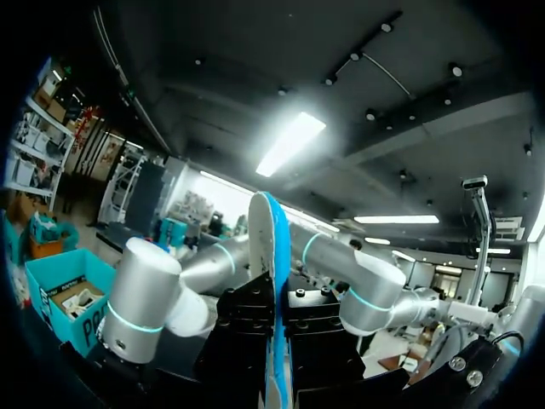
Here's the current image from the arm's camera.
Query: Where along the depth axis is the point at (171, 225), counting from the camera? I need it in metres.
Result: 1.834 m
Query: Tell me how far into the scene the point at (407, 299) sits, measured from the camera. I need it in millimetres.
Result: 370 mm
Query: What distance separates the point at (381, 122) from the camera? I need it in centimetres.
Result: 194.4 cm
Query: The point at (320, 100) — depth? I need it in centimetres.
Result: 208.2 cm
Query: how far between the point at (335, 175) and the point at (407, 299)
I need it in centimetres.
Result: 345.6 cm
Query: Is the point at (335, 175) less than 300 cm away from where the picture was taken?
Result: no
